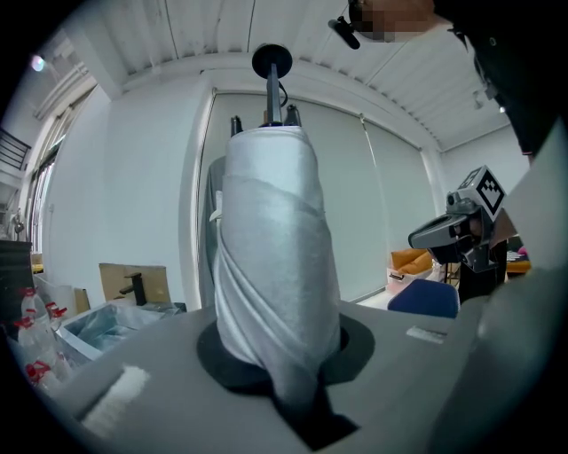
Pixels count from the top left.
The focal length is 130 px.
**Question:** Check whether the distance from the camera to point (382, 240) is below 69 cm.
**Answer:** no

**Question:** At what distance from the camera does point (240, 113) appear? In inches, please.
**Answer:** roughly 37.4 in

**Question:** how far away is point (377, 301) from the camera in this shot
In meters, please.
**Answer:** roughly 1.091 m

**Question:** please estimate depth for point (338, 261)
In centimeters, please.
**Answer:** roughly 104.5 cm

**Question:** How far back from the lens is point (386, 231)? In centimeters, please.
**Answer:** roughly 121.6 cm

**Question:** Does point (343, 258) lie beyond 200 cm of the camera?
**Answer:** no

